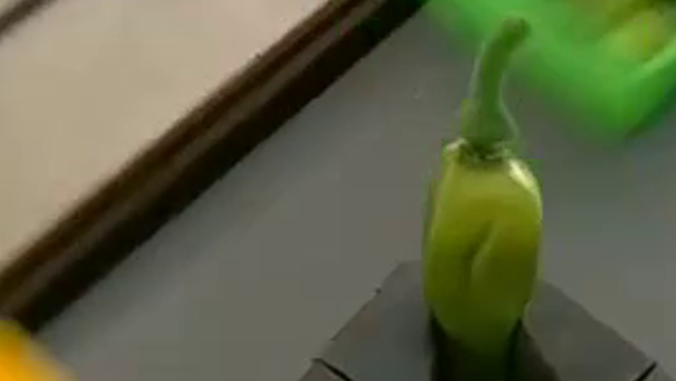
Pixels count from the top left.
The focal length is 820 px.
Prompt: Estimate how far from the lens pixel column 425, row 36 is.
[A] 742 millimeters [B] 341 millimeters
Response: B

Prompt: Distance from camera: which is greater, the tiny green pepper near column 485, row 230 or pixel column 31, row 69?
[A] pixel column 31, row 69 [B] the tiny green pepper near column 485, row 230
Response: A

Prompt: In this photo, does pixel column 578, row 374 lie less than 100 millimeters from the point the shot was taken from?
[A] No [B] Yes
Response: B

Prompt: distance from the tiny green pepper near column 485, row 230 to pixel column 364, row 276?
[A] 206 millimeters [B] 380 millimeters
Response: A

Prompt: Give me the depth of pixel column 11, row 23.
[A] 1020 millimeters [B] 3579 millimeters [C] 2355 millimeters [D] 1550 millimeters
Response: D

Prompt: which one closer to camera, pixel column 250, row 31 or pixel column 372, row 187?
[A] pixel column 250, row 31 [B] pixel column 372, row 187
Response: B

